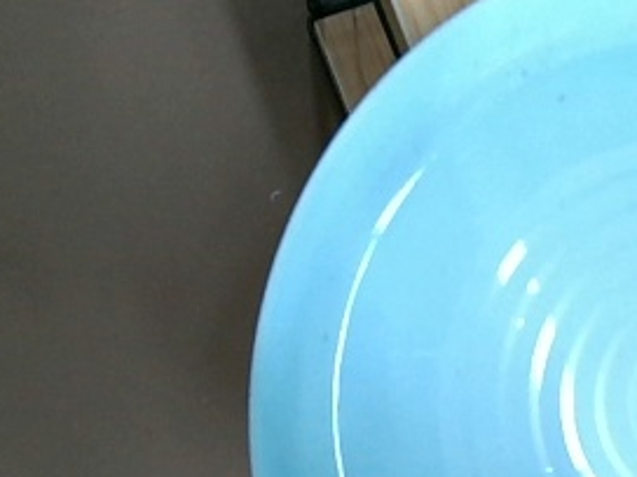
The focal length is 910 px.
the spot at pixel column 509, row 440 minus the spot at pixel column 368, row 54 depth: -6.8 inches
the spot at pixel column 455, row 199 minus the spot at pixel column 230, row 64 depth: -7.0 inches
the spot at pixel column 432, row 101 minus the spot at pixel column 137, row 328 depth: -6.8 inches
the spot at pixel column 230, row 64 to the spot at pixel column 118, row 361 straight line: 4.6 inches
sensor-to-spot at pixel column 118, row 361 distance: 13.4 inches
